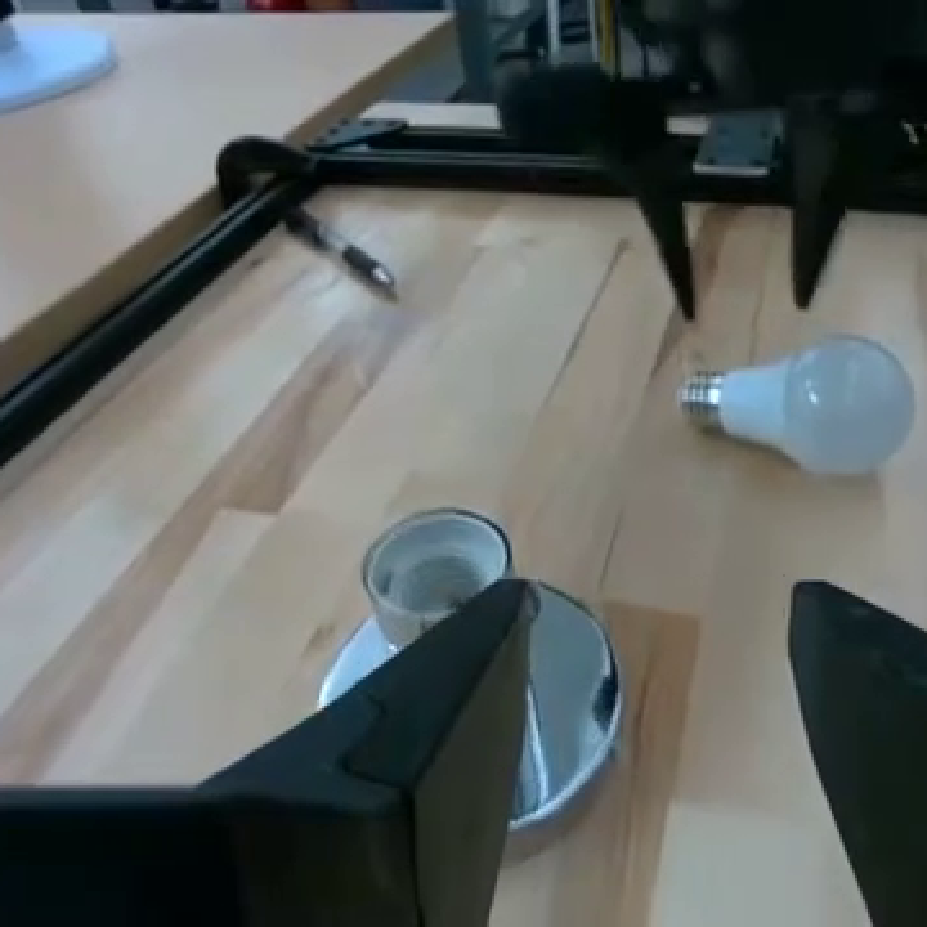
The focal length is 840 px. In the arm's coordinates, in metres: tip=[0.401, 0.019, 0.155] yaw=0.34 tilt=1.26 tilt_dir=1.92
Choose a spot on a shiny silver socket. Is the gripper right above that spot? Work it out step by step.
Shiny silver socket: at (431, 572)
Spot straight below the gripper: below the picture
Error right in the picture ≈ -0.054 m
Error up in the picture ≈ 0.084 m
Picture right, in the arm's axes = (cos(yaw), sin(yaw)) = (cos(0.34), sin(0.34)) = (0.943, 0.333)
Picture up, in the arm's axes = (-sin(yaw), cos(yaw)) = (-0.333, 0.943)
Move = error right · picture right + error up · picture up = -0.054 · (0.943, 0.333) + 0.084 · (-0.333, 0.943) = (-0.079, 0.061) m
Goal = tip + move = (0.401, 0.019) + (-0.079, 0.061) = (0.322, 0.080) m
Distance to move = √((-0.079)² + 0.061²) = 0.100 m
Lined up (within 0.02 m)? 0.100 ≥ 0.02, so no
